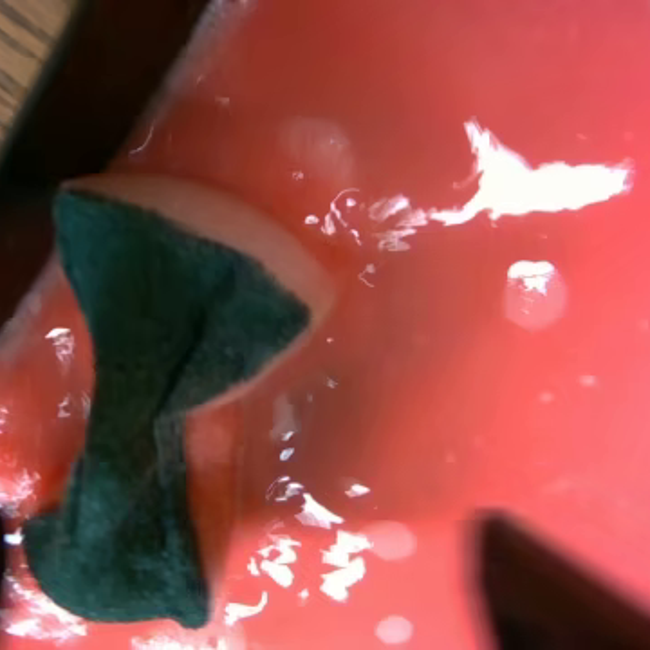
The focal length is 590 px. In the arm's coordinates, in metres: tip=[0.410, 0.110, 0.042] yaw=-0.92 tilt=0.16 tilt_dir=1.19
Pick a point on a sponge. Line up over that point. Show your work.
Sponge: pixel (157, 390)
Where the gripper would land: (257, 417)
Error right in the image: about -0.018 m
Error up in the image: about 0.016 m
Image right, in the arm's axes = (cos(yaw), sin(yaw)) = (cos(-0.92), sin(-0.92)) = (0.606, -0.796)
Image up, in the arm's axes = (-sin(yaw), cos(yaw)) = (0.796, 0.606)
Move = error right * image right + error up * image up = -0.018 * (0.606, -0.796) + 0.016 * (0.796, 0.606) = (0.002, 0.024) m
Target = tip + move = (0.410, 0.110) + (0.002, 0.024) = (0.412, 0.134) m
Length of the move = sqrt(0.002^2 + 0.024^2) = 0.024 m
Already lined up (within 0.02 m)? 0.024 >= 0.02, so no
